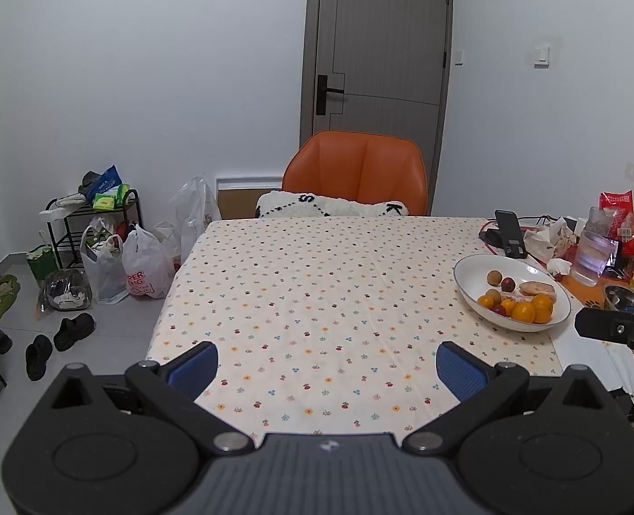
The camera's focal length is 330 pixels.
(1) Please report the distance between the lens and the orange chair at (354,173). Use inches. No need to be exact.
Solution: 43 inches.
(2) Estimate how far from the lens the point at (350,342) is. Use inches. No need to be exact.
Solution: 16 inches.
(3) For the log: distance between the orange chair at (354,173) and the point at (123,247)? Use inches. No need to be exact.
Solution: 46 inches.
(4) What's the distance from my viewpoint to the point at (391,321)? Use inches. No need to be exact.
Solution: 17 inches.
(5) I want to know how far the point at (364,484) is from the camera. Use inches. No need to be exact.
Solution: 2 inches.
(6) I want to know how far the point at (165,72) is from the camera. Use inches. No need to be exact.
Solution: 60 inches.
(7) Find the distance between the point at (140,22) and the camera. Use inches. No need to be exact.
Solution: 53 inches.
